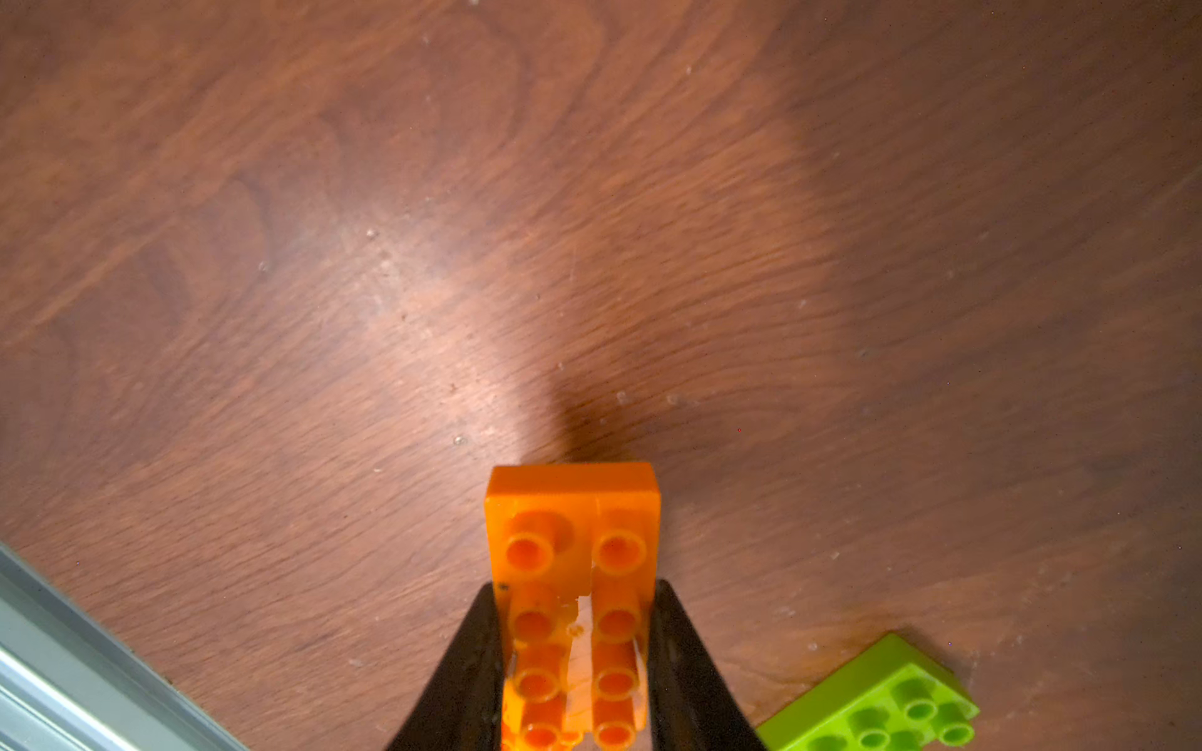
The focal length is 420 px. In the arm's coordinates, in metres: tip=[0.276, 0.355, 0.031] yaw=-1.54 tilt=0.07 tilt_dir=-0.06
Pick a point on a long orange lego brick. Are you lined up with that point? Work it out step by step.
Long orange lego brick: at (573, 521)
Spot straight below the gripper: (585, 609)
Gap right in the image ≈ -0.002 m
Gap up in the image ≈ 0.028 m
Image right, in the arm's axes = (cos(yaw), sin(yaw)) = (cos(-1.54), sin(-1.54)) = (0.031, -1.000)
Image up, in the arm's axes = (-sin(yaw), cos(yaw)) = (1.000, 0.031)
Move = gap right × image right + gap up × image up = -0.002 × (0.031, -1.000) + 0.028 × (1.000, 0.031) = (0.028, 0.003) m
Goal = tip + move = (0.276, 0.355) + (0.028, 0.003) = (0.304, 0.358) m
Length of the move = √(0.028² + 0.003²) = 0.028 m
Lined up (within 0.02 m)? 0.028 ≥ 0.02, so no
